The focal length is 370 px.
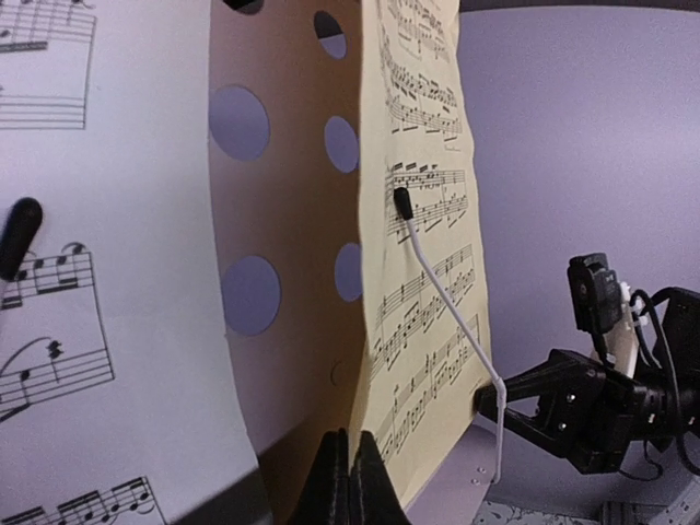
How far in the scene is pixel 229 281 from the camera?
0.087m

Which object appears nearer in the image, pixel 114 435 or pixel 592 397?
pixel 114 435

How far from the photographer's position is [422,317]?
155mm

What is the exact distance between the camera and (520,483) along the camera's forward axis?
0.609 meters

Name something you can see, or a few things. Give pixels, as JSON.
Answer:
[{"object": "thin white retainer wire", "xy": [448, 301]}]

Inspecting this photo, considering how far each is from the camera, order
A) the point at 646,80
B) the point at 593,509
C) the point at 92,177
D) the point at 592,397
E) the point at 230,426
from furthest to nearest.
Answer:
the point at 593,509 → the point at 646,80 → the point at 592,397 → the point at 230,426 → the point at 92,177

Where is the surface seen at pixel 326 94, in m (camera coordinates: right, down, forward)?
(-0.007, -0.055, 0.118)

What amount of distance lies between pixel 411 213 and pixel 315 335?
62 mm

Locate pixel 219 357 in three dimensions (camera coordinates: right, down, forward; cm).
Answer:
(-3.0, 2.4, 8.4)

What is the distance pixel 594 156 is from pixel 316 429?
22.97 inches

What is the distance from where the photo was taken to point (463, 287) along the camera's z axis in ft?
0.647

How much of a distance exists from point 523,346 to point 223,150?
63.0cm

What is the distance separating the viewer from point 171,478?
68 millimetres

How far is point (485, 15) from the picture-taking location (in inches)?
20.60

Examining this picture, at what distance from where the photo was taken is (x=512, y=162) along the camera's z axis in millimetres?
554

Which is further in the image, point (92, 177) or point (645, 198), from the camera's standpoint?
point (645, 198)

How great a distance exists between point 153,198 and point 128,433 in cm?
4.9

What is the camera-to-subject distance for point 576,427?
0.199 metres
